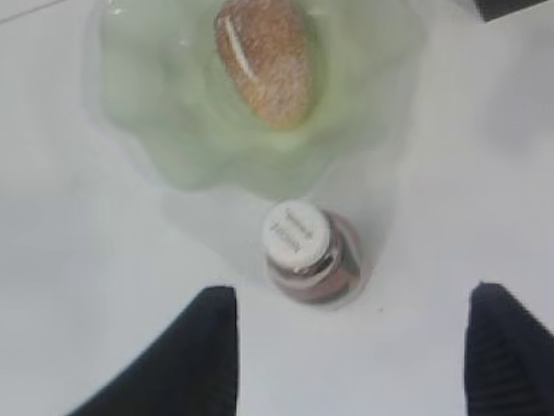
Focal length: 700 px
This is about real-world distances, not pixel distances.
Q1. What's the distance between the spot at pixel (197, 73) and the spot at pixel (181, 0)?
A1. About 0.054 m

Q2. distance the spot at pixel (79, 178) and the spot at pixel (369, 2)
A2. About 0.246 m

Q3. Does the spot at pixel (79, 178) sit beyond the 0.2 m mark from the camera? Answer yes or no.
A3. Yes

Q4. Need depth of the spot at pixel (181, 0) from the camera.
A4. About 0.514 m

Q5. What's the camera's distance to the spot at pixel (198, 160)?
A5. About 0.485 m

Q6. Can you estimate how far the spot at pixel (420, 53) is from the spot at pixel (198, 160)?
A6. About 0.180 m

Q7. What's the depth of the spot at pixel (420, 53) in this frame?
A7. About 0.505 m

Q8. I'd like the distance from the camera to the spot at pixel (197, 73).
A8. About 0.527 m

